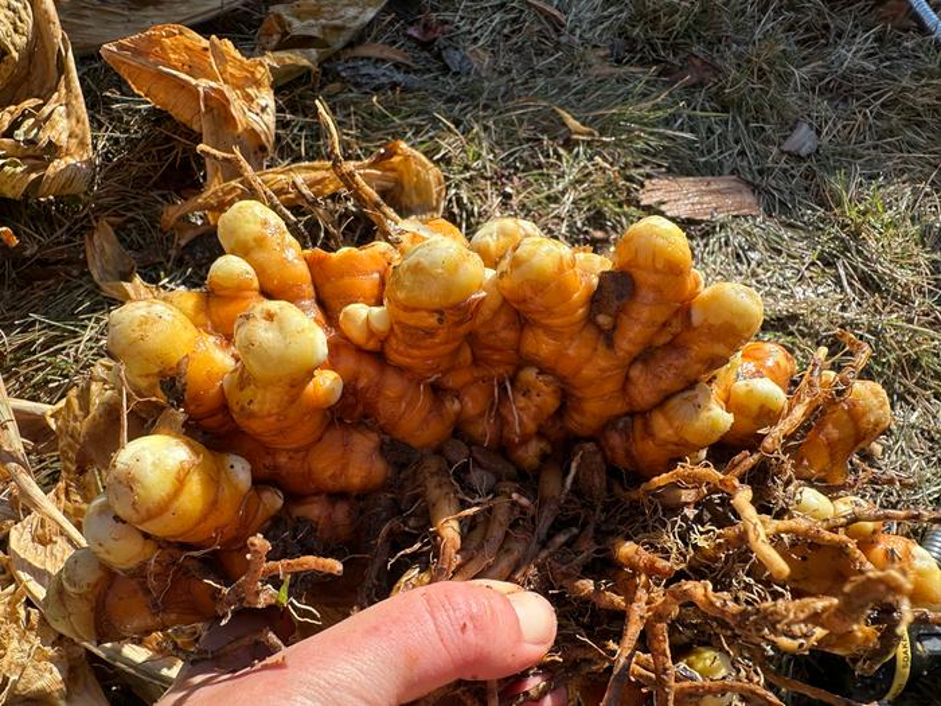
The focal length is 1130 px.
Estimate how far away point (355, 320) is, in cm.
26.7
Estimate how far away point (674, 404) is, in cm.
27.2
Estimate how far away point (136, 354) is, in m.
0.250
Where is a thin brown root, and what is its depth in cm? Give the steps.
Pixel: (441, 513)
Endpoints: (434, 455), (449, 577)
Size in the image = sqrt((449 - 434)^2 + (577 - 455)^2) = 123 px
Actual size ≈ 3.0 cm
Depth = focal length * actual size / size in the image = 1130 * 3.0 / 123 = 27.6 cm
